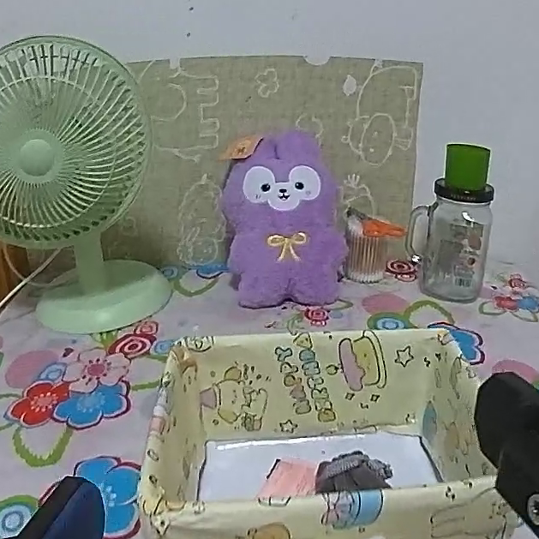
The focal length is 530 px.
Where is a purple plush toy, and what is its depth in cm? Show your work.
Location: (282, 190)
Edges: (231, 226), (332, 214)
Span in pixels = √((332 − 231)² + (226 − 214)²) = 102 px
Real span ≈ 12.1 cm
Distance from the camera = focal length × real span ÷ span in pixels = 530 × 12.1 ÷ 102 = 62.9 cm
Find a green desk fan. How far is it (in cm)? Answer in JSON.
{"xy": [44, 128], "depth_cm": 40.8}
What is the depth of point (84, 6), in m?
0.538
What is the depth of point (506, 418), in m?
0.100
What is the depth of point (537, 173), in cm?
71.9
